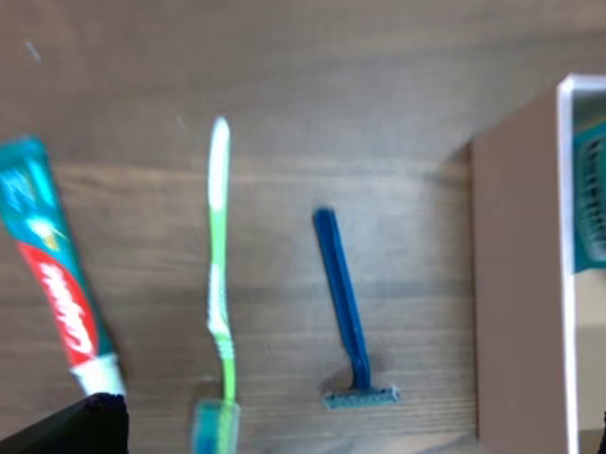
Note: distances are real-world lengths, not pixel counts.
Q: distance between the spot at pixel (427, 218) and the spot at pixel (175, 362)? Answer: ~165 millimeters
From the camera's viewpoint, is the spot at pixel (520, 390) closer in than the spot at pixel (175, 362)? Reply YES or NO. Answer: YES
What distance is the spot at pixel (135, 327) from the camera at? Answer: ~282 millimeters
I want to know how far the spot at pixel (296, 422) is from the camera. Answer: ~280 millimeters
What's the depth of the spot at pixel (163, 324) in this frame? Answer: ~282 millimeters
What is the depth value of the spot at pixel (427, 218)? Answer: ~293 millimeters
